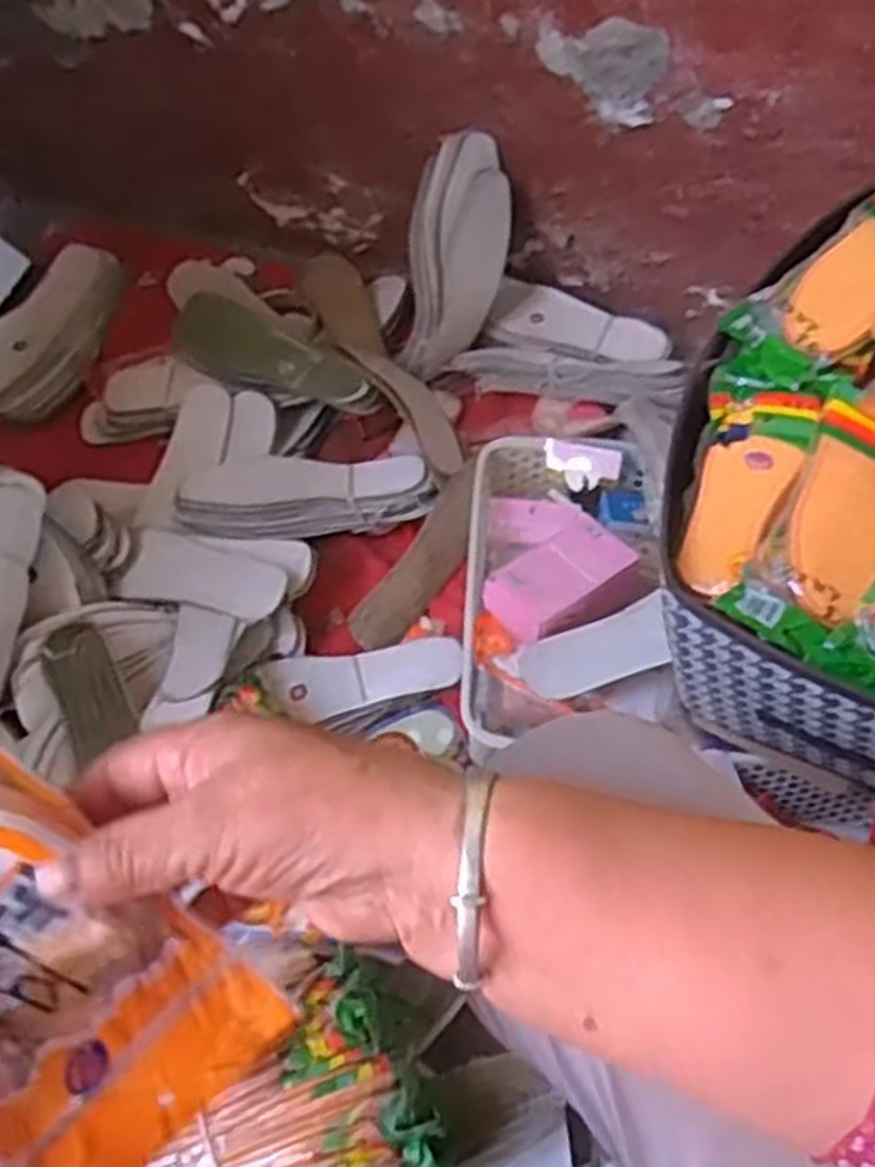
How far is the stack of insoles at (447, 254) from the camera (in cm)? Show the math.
Edge pixels: (461, 131), (439, 372)
True size ≈ 23.8 cm
Apparent size = sqrt((461 - 439)^2 + (372 - 131)^2) = 242 px
Focal length ≈ 1020 px
Depth = focal length * true size / apparent size = 1020 * 23.8 / 242 = 100.3 cm
